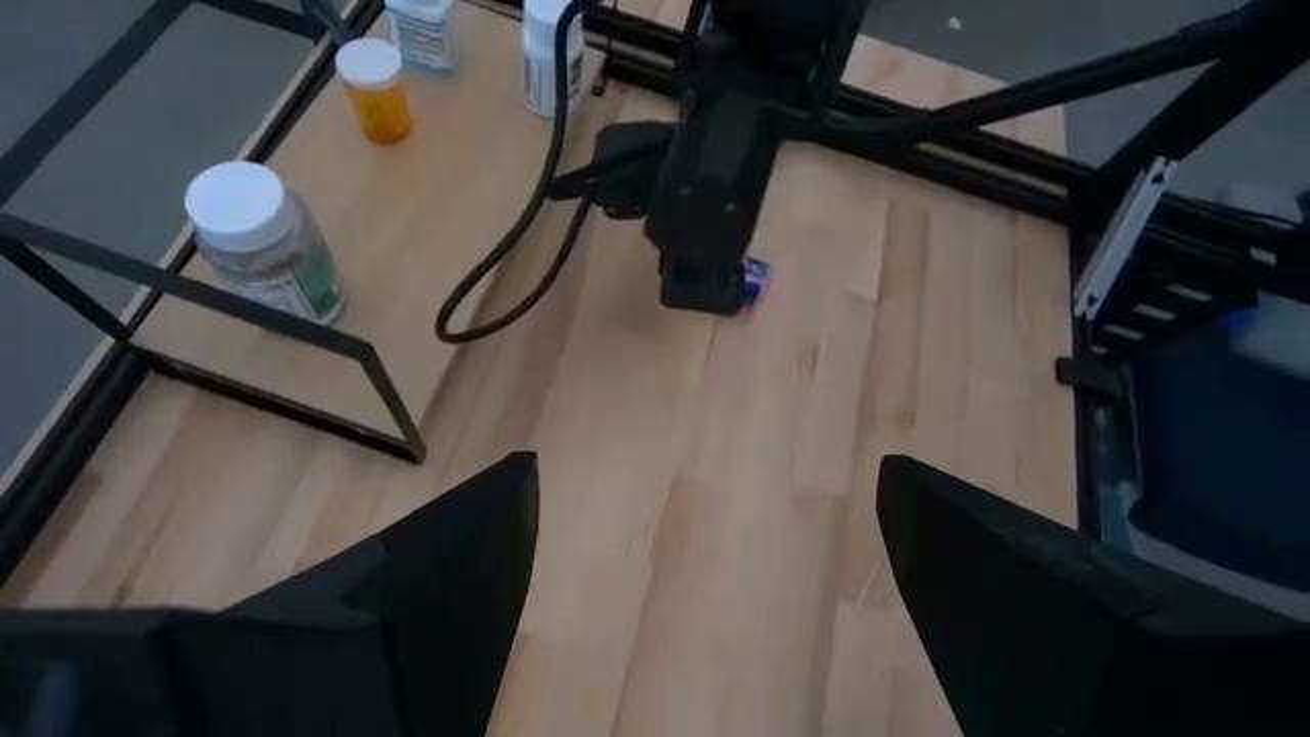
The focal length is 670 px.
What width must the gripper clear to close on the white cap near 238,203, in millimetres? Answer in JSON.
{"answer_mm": 50}
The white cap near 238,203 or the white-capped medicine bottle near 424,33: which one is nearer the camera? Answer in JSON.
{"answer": "white cap"}
